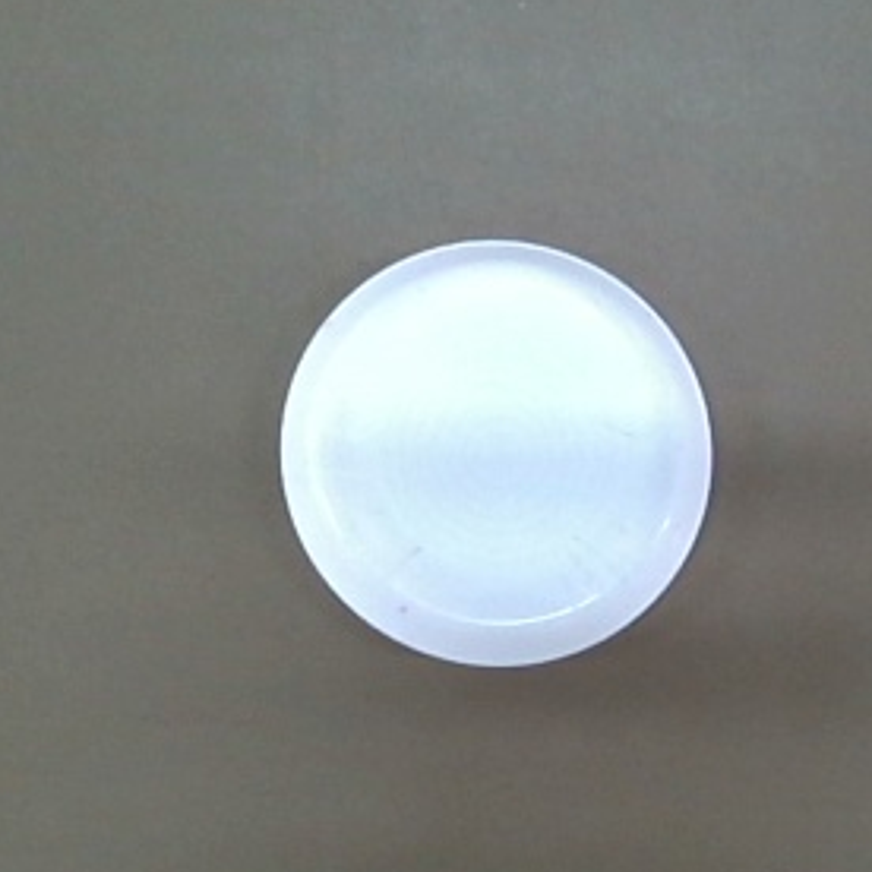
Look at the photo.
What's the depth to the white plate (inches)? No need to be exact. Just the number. 21
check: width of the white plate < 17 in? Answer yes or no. yes
